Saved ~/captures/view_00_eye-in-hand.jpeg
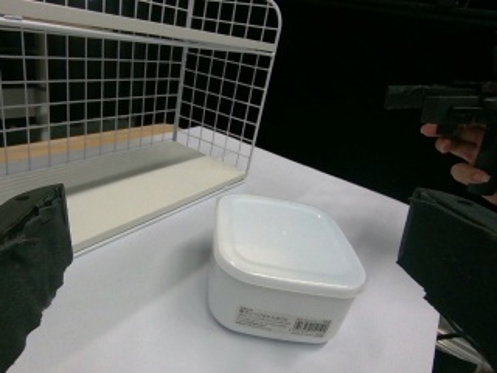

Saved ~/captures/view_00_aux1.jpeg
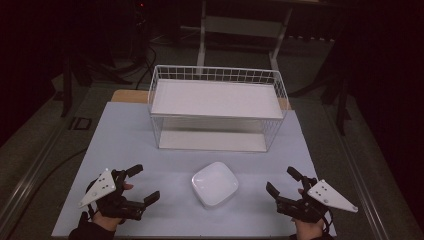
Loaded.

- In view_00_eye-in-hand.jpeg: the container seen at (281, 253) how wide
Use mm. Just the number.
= 105
